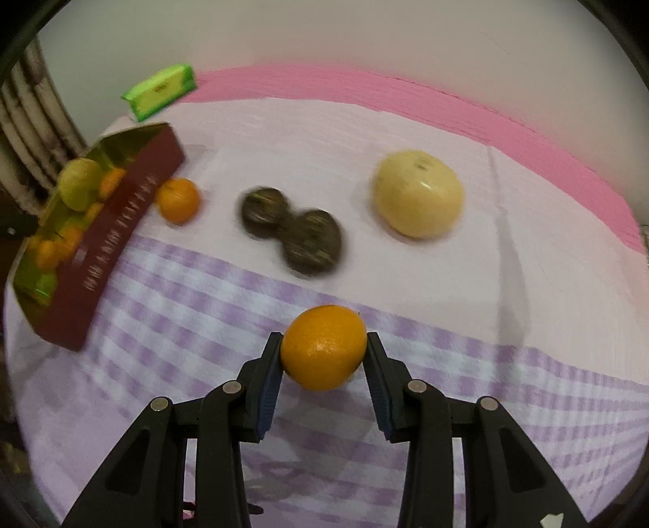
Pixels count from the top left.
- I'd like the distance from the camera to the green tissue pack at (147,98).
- 26.6 centimeters
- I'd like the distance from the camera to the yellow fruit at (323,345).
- 9.3 centimeters
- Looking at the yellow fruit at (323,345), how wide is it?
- 3.3 centimeters
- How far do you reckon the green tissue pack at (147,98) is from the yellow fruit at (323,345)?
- 48.3 centimeters
